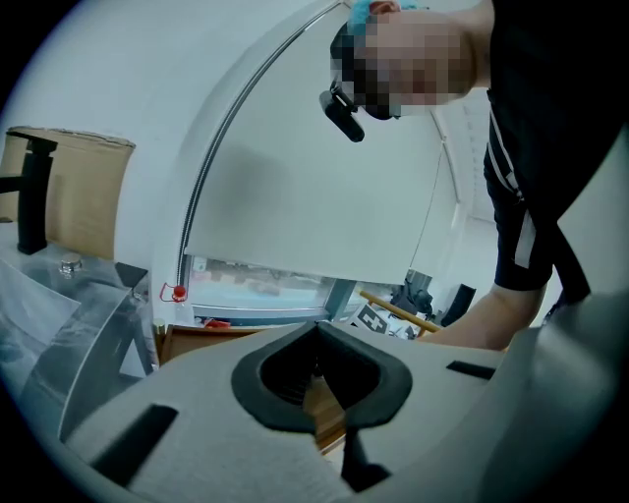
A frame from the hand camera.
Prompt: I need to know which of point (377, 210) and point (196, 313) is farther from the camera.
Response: Point (377, 210)

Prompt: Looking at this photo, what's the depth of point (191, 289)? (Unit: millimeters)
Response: 606 mm

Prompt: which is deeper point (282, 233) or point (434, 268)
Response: Point (434, 268)

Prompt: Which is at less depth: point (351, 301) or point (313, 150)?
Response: Point (313, 150)

